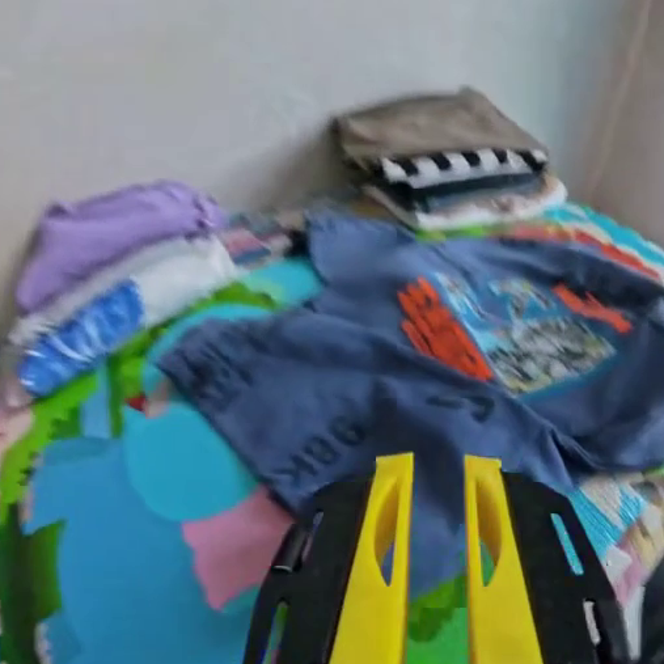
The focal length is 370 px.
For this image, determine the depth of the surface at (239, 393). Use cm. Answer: Around 46.1 cm
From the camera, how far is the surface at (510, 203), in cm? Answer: Around 83.6 cm
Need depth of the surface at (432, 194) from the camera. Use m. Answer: Around 0.782 m
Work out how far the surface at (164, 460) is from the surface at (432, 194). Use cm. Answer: Around 70.4 cm
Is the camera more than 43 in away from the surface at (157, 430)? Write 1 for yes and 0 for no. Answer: 0
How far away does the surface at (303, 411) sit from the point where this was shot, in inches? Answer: Around 16.6 in
